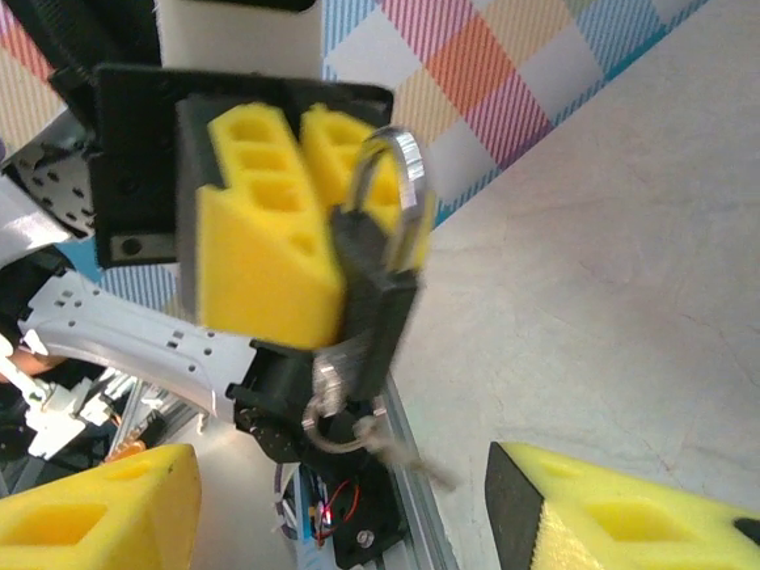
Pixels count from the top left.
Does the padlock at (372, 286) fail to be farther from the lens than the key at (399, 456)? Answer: yes
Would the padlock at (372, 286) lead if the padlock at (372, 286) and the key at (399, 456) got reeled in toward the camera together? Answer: yes
